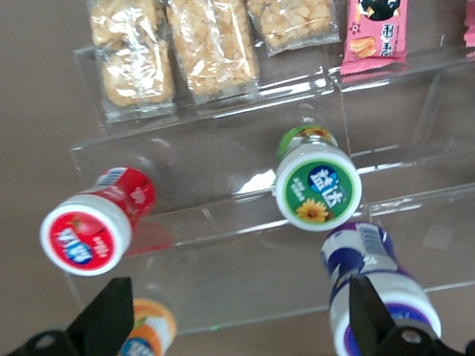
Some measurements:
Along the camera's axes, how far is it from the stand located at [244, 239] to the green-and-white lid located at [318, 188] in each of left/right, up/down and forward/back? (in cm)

right by 5.4 / up by 6.3 / back by 13.0

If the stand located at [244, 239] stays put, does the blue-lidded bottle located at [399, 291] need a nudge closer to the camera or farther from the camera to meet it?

farther

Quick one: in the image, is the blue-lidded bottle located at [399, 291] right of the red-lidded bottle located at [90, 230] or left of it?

right

